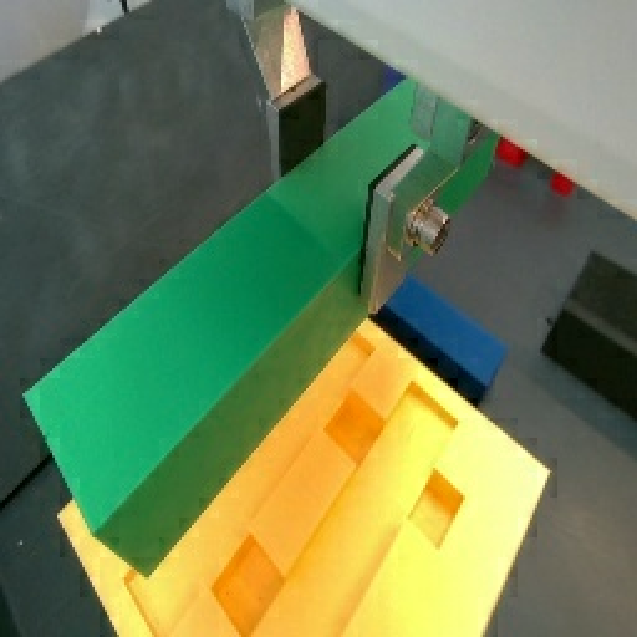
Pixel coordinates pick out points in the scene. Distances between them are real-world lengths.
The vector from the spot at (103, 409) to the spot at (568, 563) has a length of 31.6 centimeters.
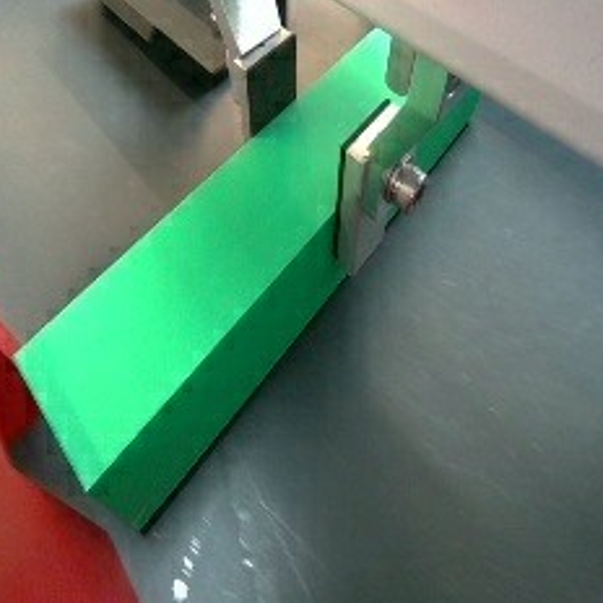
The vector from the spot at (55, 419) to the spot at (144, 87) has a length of 16.0 centimeters.
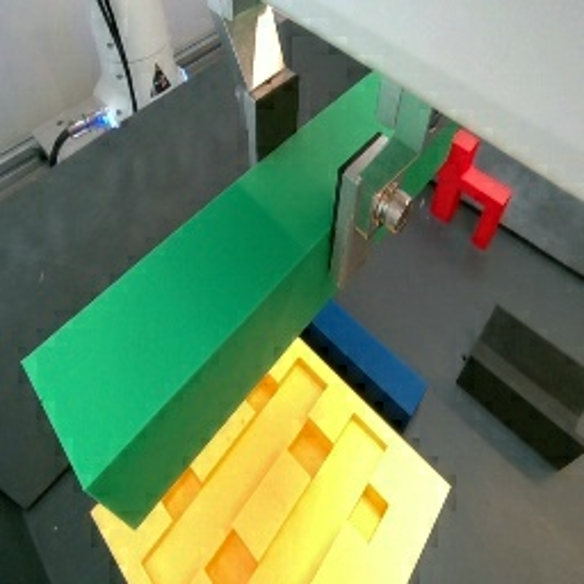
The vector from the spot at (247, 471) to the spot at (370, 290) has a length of 25.7 centimeters.
